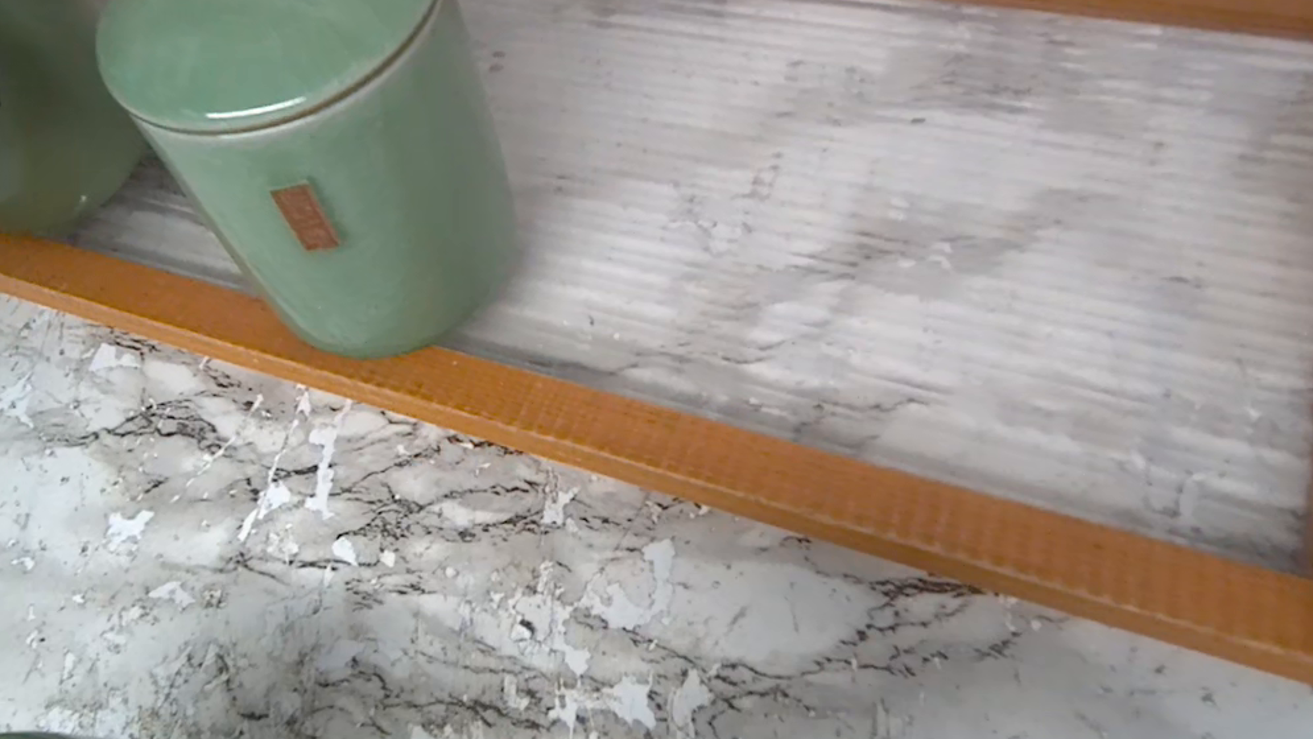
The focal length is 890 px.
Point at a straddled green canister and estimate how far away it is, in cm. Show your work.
Pixel: (285, 57)
Endpoints: (198, 205), (458, 13)
Size in the image = sqrt((458 - 198)^2 + (205 - 13)^2) = 323 px
Actual size: about 6.9 cm
Distance = focal length * actual size / size in the image = 890 * 6.9 / 323 = 19.0 cm
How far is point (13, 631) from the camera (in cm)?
26.5
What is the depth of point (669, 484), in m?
0.224
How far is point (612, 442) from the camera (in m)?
0.229
